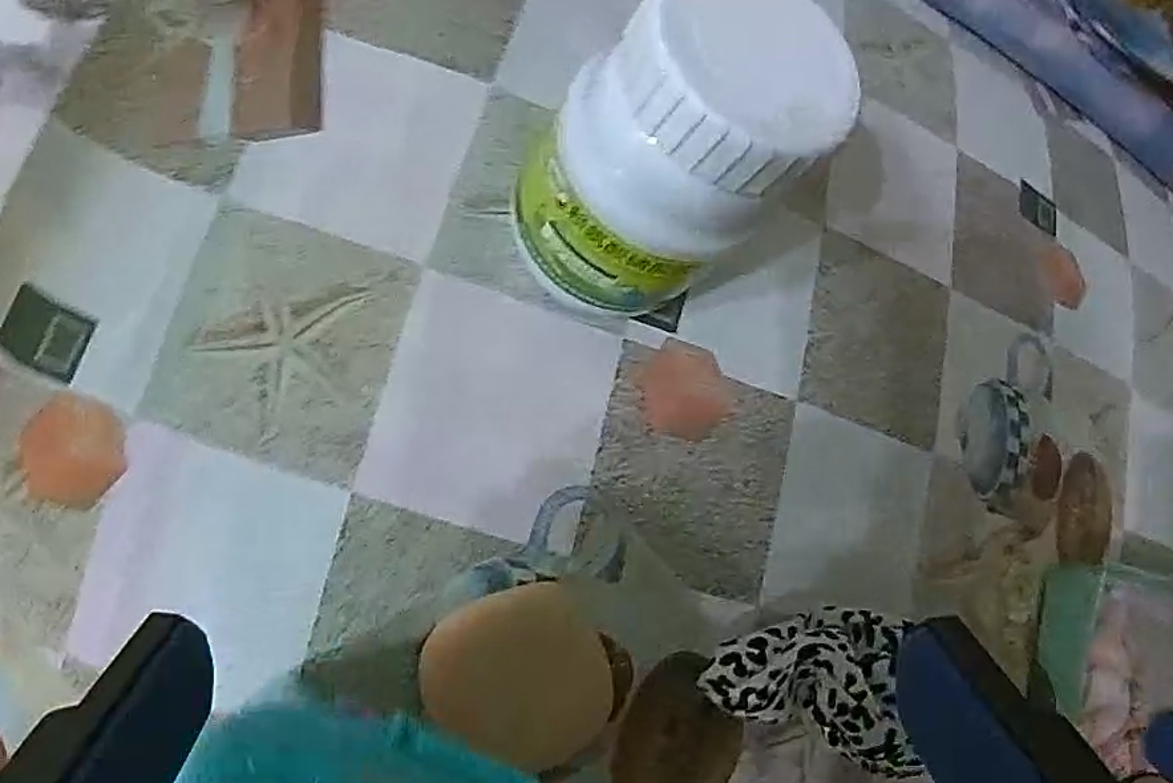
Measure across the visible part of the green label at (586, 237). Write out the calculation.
Physical span ~ 5.0 cm
Opposite edges: (519, 176), (658, 303)
Apparent span = sqrt((658 - 519)**2 + (303 - 176)**2) = 188 px
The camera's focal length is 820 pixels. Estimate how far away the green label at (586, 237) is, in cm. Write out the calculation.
Depth = focal length * physical span / apparent span = 820 * 5.0 / 188 = 21.8 cm
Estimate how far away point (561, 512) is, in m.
0.224
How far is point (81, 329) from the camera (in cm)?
19.3
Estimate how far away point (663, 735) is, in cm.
21.8
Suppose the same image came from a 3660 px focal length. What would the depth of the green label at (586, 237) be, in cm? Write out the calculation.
Depth = focal length * physical span / apparent span = 3660 * 5.0 / 188 = 97.3 cm
